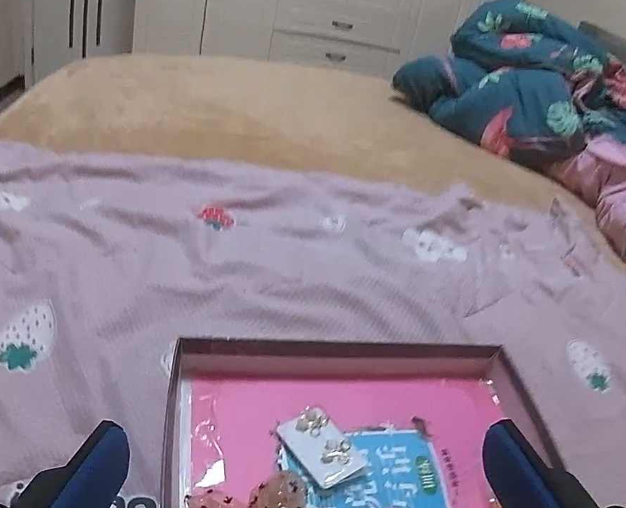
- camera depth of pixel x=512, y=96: 42.6 inches
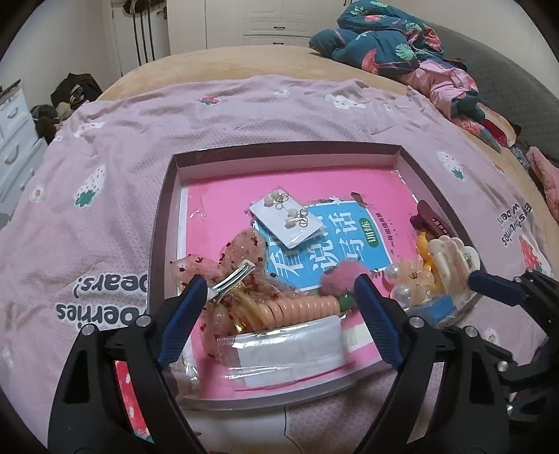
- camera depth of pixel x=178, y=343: 2.8 inches
